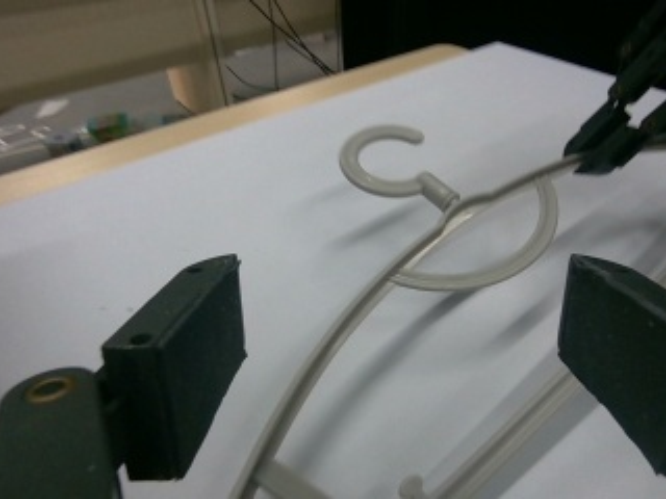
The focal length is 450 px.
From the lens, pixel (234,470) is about 19 cm away.
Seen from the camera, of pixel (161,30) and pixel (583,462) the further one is pixel (161,30).
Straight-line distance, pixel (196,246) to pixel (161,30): 149 cm.
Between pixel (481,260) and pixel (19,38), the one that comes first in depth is pixel (481,260).
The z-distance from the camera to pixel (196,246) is 31 cm.
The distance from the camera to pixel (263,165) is 38 cm.
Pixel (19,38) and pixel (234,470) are 157 cm apart.
